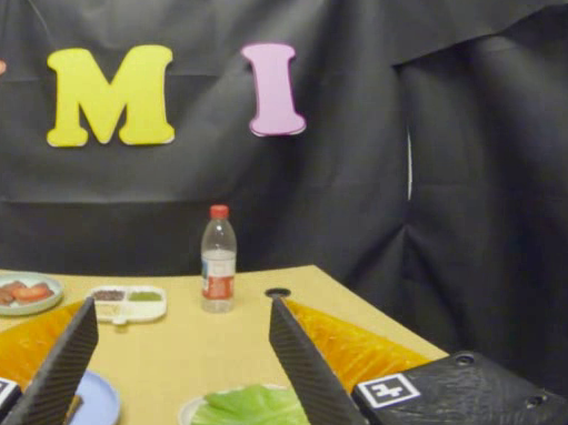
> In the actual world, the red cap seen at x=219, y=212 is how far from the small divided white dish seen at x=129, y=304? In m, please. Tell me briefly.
Roughly 0.269 metres.
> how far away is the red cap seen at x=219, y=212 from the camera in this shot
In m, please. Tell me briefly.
Maybe 0.624 metres.
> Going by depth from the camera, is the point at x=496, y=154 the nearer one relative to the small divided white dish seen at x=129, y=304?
nope
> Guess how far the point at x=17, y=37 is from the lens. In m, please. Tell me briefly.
0.690 metres.
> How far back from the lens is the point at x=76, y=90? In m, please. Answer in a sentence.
It's 0.796 metres away.
